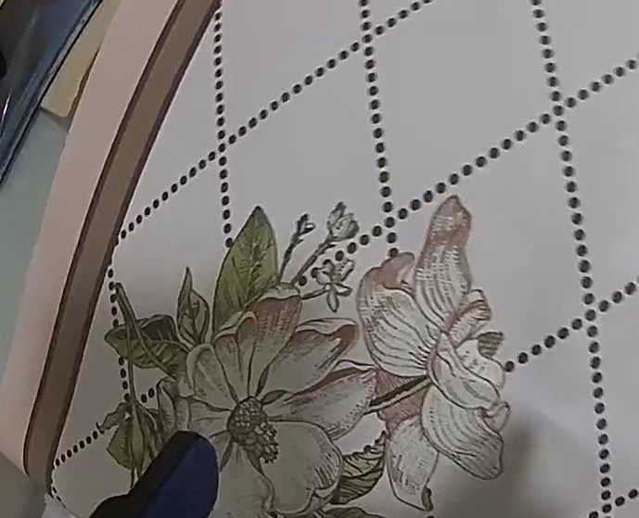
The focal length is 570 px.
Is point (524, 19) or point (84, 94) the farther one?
point (84, 94)

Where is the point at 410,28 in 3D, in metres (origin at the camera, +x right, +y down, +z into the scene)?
(0.027, -0.075, 0.173)

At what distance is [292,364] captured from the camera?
18.4 cm

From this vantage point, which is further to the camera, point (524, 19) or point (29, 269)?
point (29, 269)

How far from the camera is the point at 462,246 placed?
165 mm

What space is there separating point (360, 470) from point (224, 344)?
6.2cm

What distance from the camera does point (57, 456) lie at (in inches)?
8.74

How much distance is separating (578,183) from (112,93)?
17.6 centimetres

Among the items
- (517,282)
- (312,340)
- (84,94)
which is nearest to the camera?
(517,282)

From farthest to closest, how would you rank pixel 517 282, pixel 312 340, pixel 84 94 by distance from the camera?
1. pixel 84 94
2. pixel 312 340
3. pixel 517 282

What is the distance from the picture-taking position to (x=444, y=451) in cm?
16.5

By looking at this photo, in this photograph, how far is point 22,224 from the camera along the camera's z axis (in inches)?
9.33

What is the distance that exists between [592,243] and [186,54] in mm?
158

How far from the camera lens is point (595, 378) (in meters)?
0.149

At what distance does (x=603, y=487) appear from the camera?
147 millimetres

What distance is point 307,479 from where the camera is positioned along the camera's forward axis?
7.14 inches

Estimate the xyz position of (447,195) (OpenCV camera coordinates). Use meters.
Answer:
(0.038, -0.019, 0.167)

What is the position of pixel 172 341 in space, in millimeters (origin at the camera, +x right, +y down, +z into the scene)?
(-54, 29, 201)

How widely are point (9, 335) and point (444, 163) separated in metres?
0.209

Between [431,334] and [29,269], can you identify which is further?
[29,269]

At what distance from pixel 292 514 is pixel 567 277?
0.396 ft

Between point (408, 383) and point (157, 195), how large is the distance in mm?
113

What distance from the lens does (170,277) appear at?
20.2 centimetres
